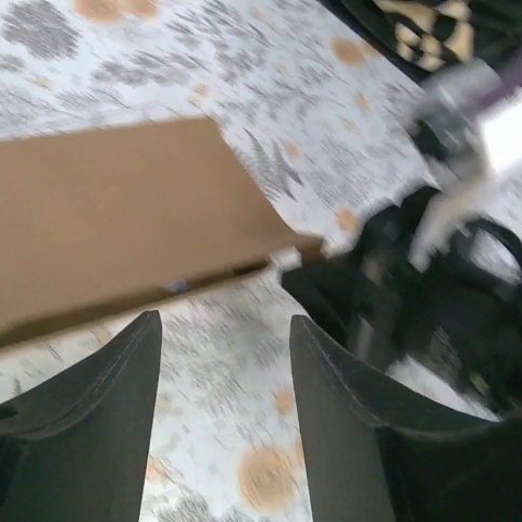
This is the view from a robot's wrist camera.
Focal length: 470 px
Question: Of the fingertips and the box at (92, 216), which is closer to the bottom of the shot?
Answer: the fingertips

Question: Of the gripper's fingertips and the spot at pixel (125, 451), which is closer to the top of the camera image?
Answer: the gripper's fingertips

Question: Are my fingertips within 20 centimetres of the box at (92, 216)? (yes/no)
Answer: yes

